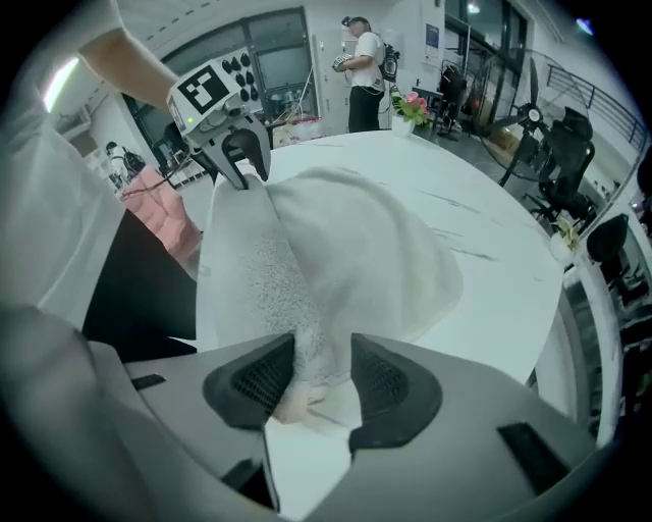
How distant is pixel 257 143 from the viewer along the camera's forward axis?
210 mm

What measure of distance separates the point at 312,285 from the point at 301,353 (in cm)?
6.5

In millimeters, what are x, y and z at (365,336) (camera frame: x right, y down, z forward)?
(29, 55, 99)

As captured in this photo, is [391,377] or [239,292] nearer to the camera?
[391,377]

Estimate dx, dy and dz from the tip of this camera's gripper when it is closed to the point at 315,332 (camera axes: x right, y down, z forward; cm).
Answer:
(0.0, 0.7, 1.0)

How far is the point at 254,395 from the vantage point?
0.063m

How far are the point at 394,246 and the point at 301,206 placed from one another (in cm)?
14.7

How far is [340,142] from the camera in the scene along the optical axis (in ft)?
1.296

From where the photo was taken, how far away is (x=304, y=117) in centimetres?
195.1

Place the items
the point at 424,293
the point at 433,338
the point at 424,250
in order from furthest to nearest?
the point at 424,250, the point at 424,293, the point at 433,338

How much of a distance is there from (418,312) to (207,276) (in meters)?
0.251

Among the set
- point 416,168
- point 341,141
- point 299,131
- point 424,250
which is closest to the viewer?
point 424,250

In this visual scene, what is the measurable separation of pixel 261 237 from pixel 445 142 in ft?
10.357

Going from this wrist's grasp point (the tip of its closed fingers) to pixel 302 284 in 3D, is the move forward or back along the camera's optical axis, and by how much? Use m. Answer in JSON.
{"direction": "forward", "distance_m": 0.028}

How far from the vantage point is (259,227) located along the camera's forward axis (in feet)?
0.564

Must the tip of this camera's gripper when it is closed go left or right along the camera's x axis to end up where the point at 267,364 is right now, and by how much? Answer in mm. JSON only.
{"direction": "left", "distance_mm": 26}

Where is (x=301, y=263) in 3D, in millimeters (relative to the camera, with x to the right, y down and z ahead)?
(-26, 6, 170)

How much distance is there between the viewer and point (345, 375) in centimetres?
10.6

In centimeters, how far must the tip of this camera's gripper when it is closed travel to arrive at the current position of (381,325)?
6.3

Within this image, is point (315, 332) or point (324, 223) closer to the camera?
point (315, 332)

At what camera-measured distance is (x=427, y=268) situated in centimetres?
15.7

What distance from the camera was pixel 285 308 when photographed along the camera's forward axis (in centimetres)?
12.7

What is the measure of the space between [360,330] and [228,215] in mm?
217

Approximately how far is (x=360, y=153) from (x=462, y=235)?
301mm

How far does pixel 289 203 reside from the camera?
235 millimetres

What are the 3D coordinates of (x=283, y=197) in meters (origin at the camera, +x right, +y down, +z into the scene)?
(-0.069, -0.104, 0.247)

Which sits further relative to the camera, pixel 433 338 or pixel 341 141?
pixel 341 141
